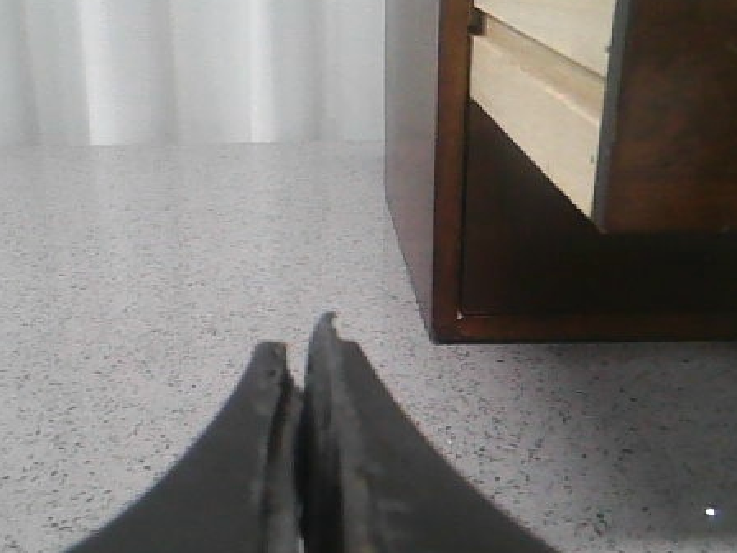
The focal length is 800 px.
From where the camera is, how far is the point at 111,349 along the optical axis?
376 mm

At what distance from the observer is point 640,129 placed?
0.18 m

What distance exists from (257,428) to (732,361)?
0.33 meters

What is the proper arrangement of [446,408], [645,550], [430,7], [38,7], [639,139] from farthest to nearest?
[38,7] → [430,7] → [446,408] → [645,550] → [639,139]

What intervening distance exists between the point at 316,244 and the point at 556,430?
0.23 metres

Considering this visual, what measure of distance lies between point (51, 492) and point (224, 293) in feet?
0.57

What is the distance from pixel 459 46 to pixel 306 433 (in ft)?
0.83

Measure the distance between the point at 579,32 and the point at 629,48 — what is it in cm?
3.1

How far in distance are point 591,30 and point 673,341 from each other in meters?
0.23

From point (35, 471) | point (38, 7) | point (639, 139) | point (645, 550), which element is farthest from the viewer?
point (38, 7)

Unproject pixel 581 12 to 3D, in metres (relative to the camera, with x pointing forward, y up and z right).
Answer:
(0.203, 0.066, 0.053)

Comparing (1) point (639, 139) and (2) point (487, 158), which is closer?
(1) point (639, 139)

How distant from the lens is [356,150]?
746 millimetres

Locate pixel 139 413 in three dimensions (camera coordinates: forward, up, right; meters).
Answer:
(0.324, -0.055, -0.092)

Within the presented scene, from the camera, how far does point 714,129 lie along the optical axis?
7.21 inches

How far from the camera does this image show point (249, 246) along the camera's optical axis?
508 mm

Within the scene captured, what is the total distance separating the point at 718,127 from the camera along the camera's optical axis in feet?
0.60

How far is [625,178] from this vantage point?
18.7 centimetres

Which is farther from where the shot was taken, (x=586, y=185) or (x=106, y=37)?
(x=106, y=37)

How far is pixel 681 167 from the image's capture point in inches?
7.33

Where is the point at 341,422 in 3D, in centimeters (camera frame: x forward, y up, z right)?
(9.6, -1.7, -0.3)

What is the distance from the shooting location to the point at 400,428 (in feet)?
0.31

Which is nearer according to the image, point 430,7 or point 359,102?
point 430,7
